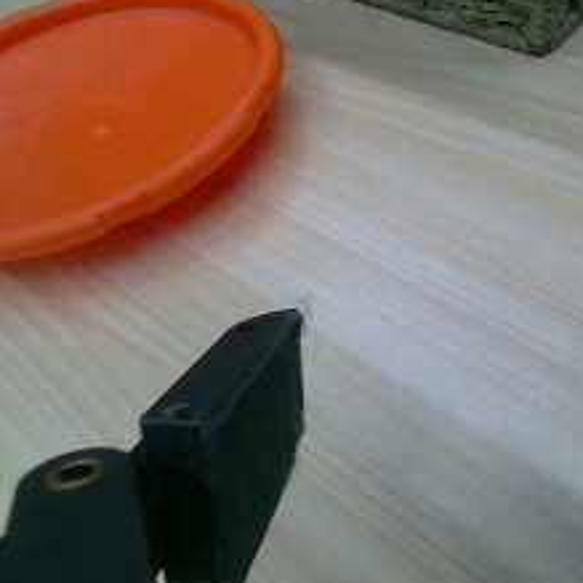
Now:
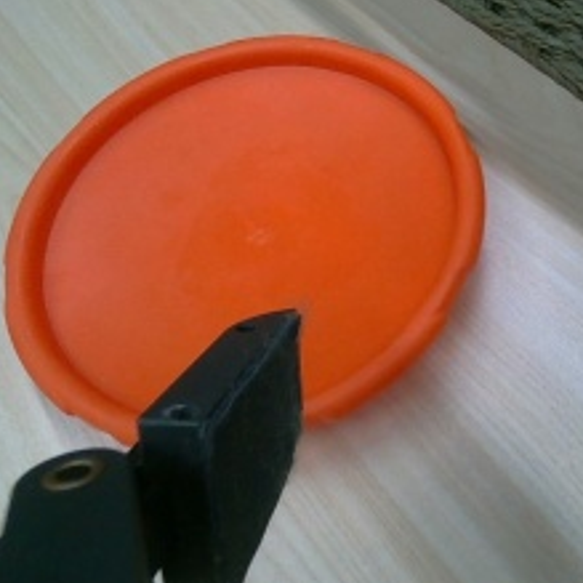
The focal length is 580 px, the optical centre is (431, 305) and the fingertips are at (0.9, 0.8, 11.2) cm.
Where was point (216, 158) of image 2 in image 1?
[58, 84]
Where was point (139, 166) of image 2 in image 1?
out of view
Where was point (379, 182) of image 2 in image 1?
[202, 72]
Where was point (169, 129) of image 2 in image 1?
[11, 70]
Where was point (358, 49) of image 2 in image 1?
out of view
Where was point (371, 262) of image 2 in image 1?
[198, 122]
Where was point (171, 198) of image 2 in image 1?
[17, 117]
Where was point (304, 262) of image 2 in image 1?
[142, 139]
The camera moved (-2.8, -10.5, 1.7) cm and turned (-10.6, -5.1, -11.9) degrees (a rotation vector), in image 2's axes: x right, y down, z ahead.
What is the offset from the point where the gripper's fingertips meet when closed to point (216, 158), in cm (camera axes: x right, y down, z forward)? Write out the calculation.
In image 1: (58, 84)
Lens distortion: small
Without the rotation = (58, 84) rotated by (10.6, 5.1, 11.9) degrees = (159, -108)
Shift in y = -108 - 158 = -266 px
Pixels from centre = -108 - 305 = -413 px
Depth = (focal length * move down - pixels from centre * move ahead) / shift = (580 * (-10.5) - (-413) * 1.7) / (-266) = (-6090 - (-702.1)) / (-266) = -5387.9 / (-266) = 20.3 cm
Right of the camera = (x - centre x) * depth / focal length = (216 - 431) * 20.3 / 580 = -7.5 cm
Down from the camera = (y - centre y) * depth / focal length = (158 - 305) * 20.3 / 580 = -5.1 cm
From the fingertips = (right, down, depth) - fingertips = (-7.5, -5.1, 20.3) - (0.9, 0.8, 11.2) = (-8.4, -5.9, 9.1) cm
Between the fingers? no
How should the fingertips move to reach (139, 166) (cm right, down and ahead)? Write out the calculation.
In image 1: out of view, so can't triangulate
Estimated depth ≈ 19.9 cm
Right of the camera = (x - centre x) * depth / focal length = (139 - 431) * 19.9 / 580 = -10.0 cm
Down from the camera = (y - centre y) * depth / focal length = (166 - 305) * 19.9 / 580 = -4.8 cm
From the fingertips = (right, down, depth) - fingertips = (-10.0, -4.8, 19.9) - (0.9, 0.8, 11.2) = (-10.9, -5.6, 8.7) cm
Between the fingers? no
